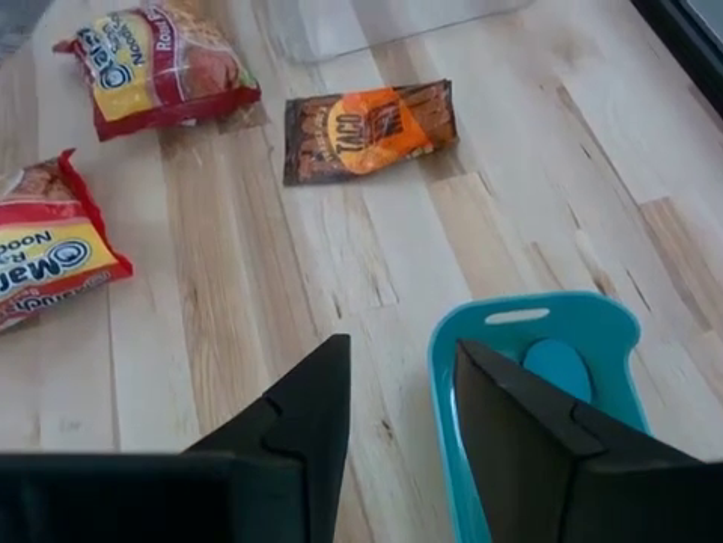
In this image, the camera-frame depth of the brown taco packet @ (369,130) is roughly 349 mm.
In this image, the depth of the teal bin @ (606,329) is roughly 247 mm.
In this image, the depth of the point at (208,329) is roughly 298 mm.
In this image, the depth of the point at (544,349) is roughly 276 mm.
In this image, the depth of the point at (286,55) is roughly 394 mm.
